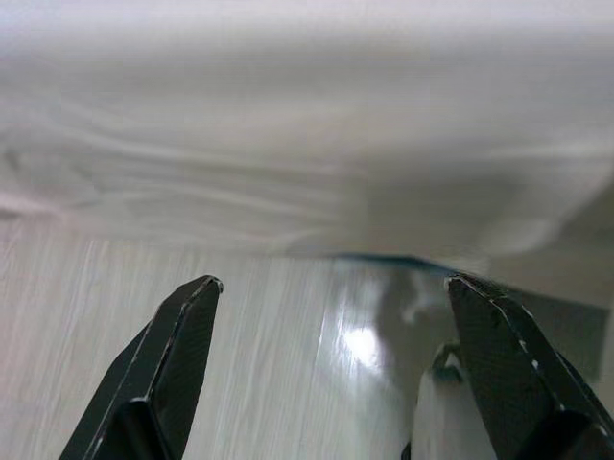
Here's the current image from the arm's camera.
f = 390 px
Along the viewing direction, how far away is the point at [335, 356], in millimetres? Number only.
505

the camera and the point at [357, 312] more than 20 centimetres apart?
yes

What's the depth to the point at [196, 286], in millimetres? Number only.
96

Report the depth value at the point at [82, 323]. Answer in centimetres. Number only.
54.1

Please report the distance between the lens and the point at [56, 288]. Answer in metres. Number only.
0.561

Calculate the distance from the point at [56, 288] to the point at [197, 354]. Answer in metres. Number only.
0.586

